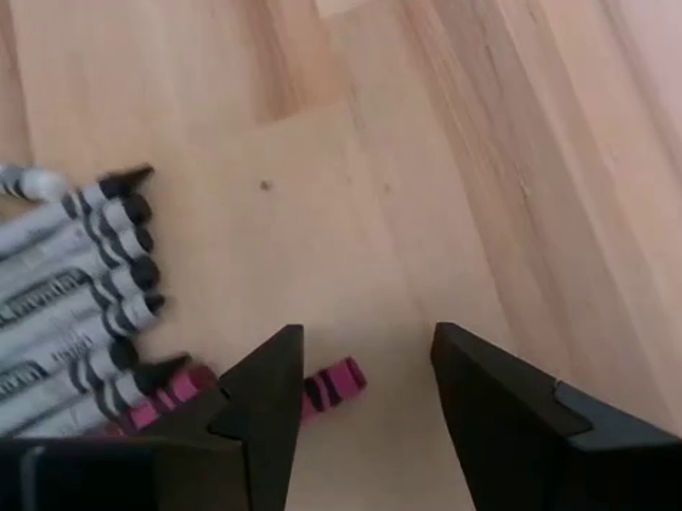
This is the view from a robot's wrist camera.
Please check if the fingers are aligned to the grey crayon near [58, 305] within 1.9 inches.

no

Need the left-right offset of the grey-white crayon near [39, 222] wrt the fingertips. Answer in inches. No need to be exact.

left: 3 inches

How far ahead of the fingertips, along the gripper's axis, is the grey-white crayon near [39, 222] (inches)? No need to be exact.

approximately 1 inch

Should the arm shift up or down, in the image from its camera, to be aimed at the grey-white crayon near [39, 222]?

up

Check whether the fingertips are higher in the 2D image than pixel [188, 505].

yes

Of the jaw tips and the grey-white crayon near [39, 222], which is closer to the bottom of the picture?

the jaw tips

